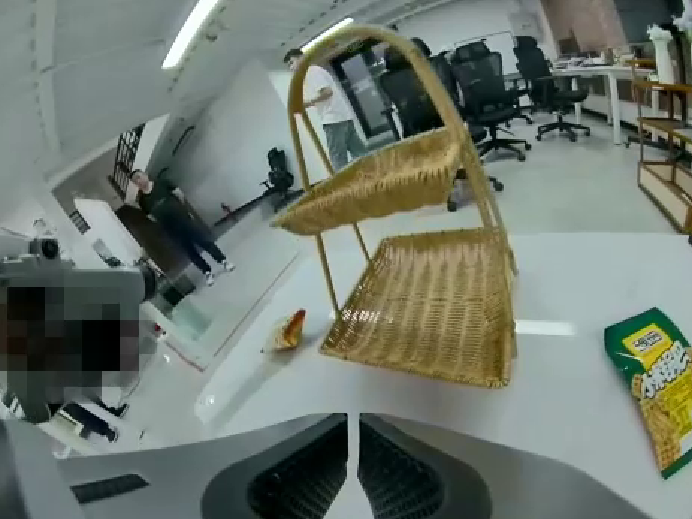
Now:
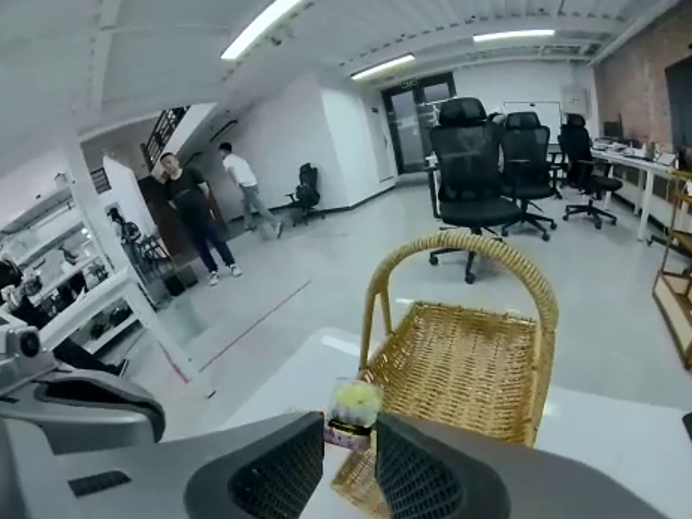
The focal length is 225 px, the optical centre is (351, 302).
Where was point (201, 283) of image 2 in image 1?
[198, 287]
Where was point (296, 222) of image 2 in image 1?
[276, 206]
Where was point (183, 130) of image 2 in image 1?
[144, 150]
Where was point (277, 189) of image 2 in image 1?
[249, 180]
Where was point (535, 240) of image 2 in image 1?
[512, 161]
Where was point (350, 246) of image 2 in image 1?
hidden
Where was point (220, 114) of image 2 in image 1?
[176, 124]
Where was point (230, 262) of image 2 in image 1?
[221, 259]
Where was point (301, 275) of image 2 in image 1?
[290, 250]
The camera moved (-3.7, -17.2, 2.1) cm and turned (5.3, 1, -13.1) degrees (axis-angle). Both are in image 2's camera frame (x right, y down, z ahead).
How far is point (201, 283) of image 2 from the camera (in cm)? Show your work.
Match in image 1: (198, 287)
Lens distortion: too large to triangulate
Estimated depth ≈ 279.7 cm
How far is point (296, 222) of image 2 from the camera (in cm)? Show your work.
Match in image 1: (276, 206)
Lens distortion: small
Corrected for the turn = (276, 206) rotated by (-5.3, -1, 13.1) degrees = (295, 215)
Parallax in y = 215 - 222 = -7 px, too small to triangulate
Estimated depth ≈ 434.7 cm
